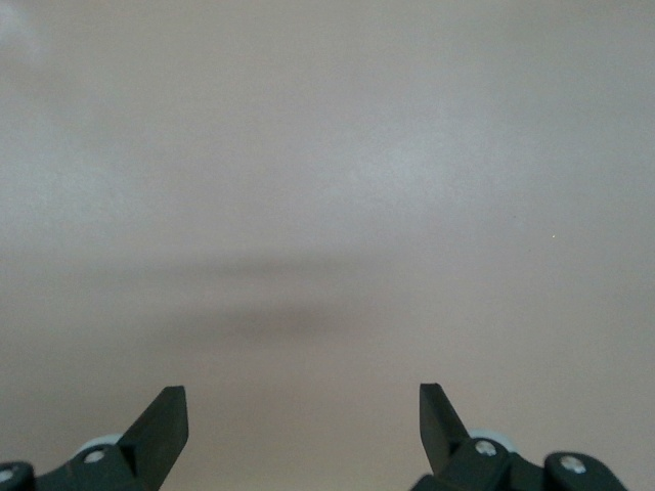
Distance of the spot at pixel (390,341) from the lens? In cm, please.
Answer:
62.2 cm
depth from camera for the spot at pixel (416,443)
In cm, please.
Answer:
63.8 cm
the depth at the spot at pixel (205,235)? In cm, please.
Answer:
61.7 cm
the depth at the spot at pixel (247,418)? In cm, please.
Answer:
64.5 cm
